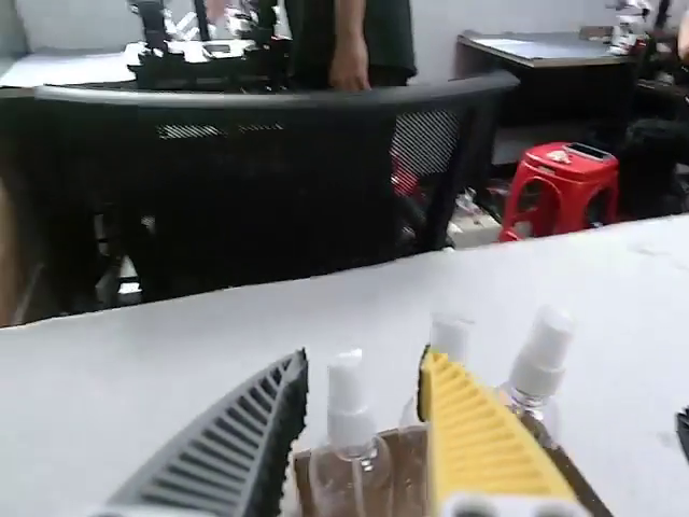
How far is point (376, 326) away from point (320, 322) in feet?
0.173

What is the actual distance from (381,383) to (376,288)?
12.7 cm

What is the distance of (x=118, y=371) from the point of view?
41.6 centimetres

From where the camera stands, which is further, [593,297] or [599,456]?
[593,297]

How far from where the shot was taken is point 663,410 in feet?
1.152

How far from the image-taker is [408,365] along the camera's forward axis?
40.2cm

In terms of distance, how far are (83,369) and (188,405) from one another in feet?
0.366

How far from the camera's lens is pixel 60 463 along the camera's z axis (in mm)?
345

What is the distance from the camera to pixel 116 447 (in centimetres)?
35.3

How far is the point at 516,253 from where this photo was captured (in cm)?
52.6

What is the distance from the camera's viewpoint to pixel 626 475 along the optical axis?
0.316m

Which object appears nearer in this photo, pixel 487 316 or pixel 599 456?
pixel 599 456

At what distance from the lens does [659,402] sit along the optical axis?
35.8cm

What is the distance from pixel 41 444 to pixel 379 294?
0.304 m

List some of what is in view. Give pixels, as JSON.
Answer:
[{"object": "pale worktop", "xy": [65, 67]}, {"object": "red plastic stool", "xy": [560, 186]}, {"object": "black mesh office chair", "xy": [270, 183]}, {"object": "dark desk", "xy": [533, 49]}]

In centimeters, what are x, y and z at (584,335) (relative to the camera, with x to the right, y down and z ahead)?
(20.4, 6.5, 42.0)

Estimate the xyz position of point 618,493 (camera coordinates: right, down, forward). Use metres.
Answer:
(0.171, 0.147, 0.305)
